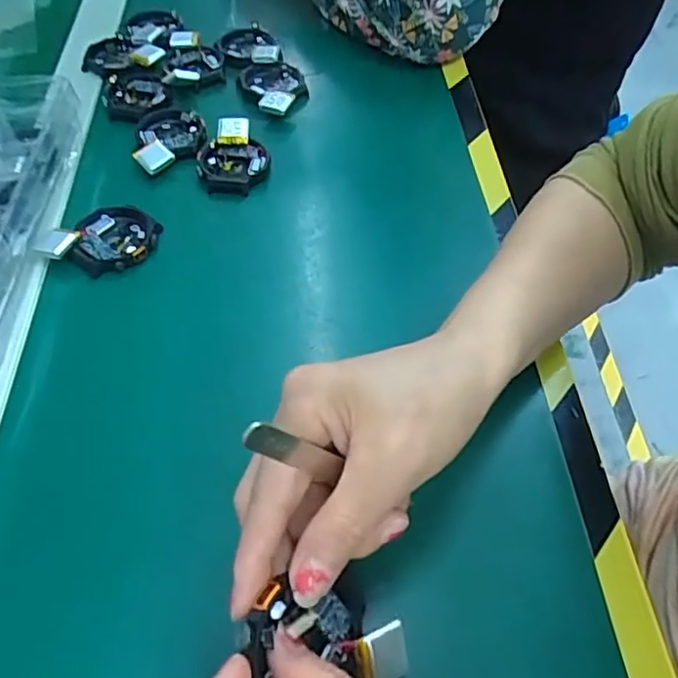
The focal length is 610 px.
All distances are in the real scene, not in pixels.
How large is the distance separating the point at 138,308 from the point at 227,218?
0.09m

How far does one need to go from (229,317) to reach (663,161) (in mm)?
251

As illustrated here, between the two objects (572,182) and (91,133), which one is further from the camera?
(91,133)

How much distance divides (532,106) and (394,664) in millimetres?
571

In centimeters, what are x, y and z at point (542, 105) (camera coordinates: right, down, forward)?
(21.2, -24.4, 63.1)

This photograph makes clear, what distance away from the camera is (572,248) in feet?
1.02

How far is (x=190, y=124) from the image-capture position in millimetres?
444

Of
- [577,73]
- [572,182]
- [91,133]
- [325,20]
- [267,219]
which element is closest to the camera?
[572,182]

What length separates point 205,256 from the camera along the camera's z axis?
1.275 ft

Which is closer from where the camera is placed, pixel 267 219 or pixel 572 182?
pixel 572 182

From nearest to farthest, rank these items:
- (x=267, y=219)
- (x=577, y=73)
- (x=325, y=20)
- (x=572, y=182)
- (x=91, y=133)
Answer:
(x=572, y=182), (x=267, y=219), (x=91, y=133), (x=325, y=20), (x=577, y=73)

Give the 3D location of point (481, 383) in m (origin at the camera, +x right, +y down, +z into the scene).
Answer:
(0.054, 0.017, 0.232)

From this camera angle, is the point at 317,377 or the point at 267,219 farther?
the point at 267,219

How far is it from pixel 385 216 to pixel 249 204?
0.09 meters

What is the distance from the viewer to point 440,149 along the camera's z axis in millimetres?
460

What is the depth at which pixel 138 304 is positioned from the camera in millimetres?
369

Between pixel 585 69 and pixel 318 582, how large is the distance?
0.61 m

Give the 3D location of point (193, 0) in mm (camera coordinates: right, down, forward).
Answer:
(-149, -348, 624)

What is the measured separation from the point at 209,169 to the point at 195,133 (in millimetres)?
44

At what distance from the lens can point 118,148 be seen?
44.5 cm

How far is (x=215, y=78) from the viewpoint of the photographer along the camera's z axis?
48.6 centimetres

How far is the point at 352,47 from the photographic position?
0.53 m

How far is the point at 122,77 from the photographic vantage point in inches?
18.76
